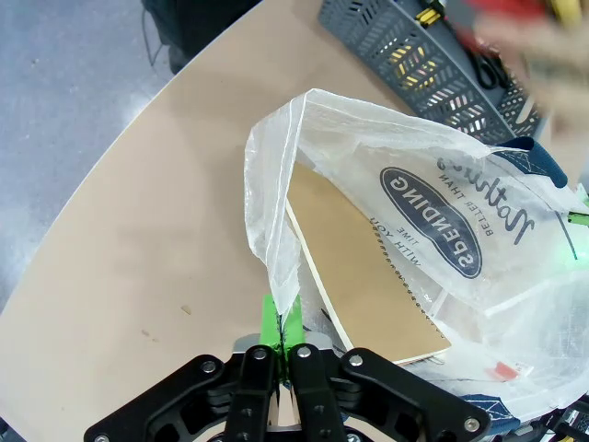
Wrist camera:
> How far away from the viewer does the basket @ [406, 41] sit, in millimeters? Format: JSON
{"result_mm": 317}
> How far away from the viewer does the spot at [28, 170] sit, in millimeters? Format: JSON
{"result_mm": 1088}
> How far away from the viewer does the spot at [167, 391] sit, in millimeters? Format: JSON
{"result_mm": 84}
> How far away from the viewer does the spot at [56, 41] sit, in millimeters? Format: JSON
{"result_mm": 1083}
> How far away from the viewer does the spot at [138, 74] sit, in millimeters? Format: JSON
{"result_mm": 1147}
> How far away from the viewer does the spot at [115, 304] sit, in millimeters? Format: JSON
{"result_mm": 344}
